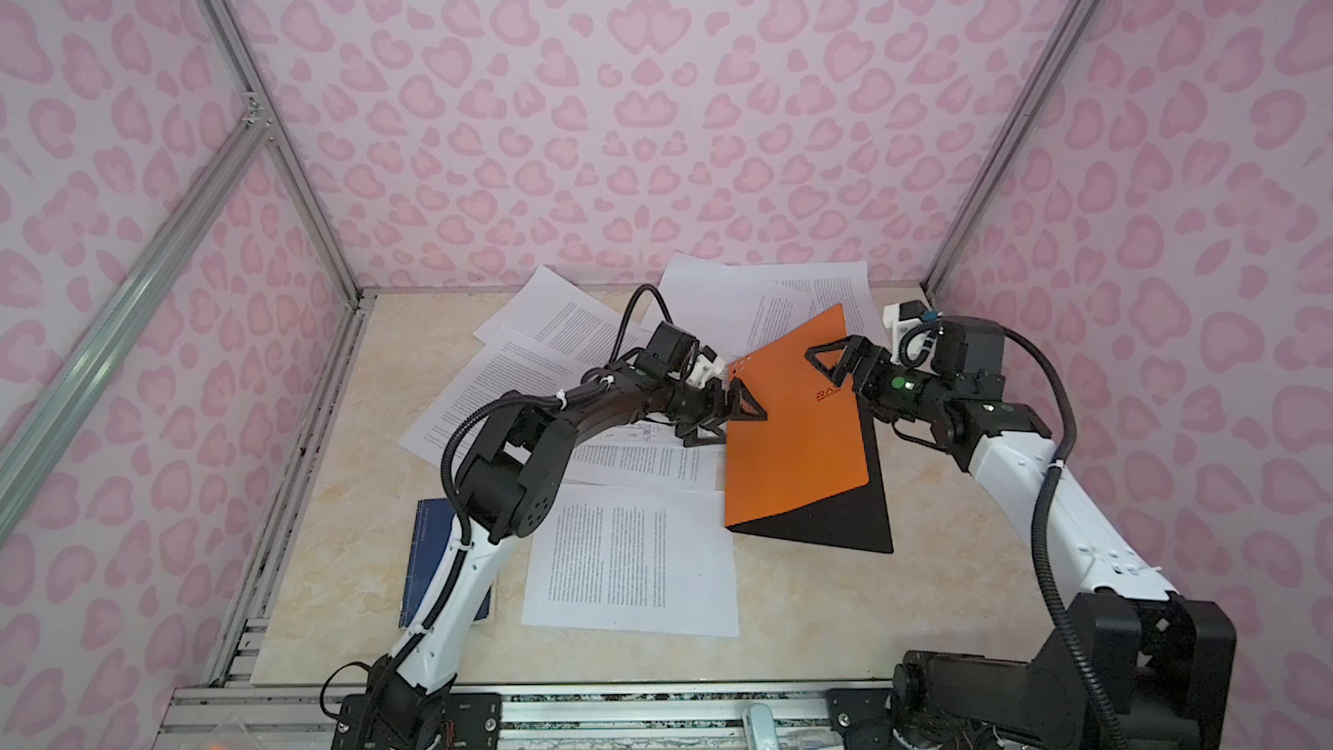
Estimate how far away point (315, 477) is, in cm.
98.5
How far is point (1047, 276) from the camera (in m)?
0.958
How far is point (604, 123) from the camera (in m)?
1.006
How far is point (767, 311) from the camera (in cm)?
119.5
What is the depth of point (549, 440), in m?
0.614
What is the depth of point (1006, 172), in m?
1.029
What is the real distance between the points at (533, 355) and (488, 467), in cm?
50.8
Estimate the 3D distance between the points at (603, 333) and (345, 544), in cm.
55.5
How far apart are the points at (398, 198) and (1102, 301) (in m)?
1.122
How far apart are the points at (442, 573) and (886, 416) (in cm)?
56.2
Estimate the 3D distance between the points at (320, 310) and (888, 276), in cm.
114.0
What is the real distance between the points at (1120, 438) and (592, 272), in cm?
88.8
